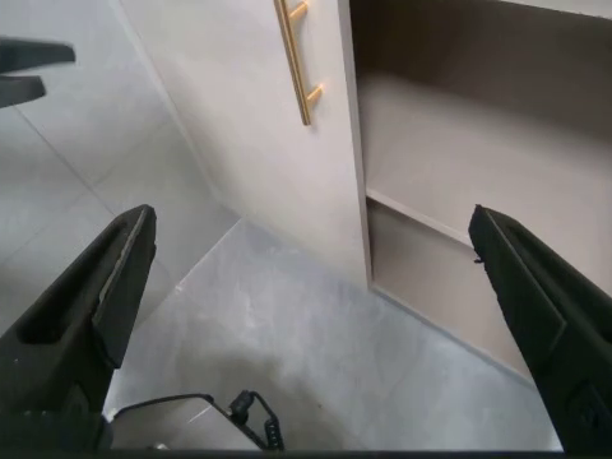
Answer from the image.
Compute the depth of the spot at pixel <398, 346> in camera coordinates.
A. 86.4 centimeters B. 169.2 centimeters
=> A
Determine whether the spot at pixel <381, 313> is positioned at a distance of less than 57 centimeters from the camera.
A. No B. Yes
=> A
Say the depth of the spot at pixel <223, 260>.
A. 68.0 centimeters B. 106.1 centimeters
=> B
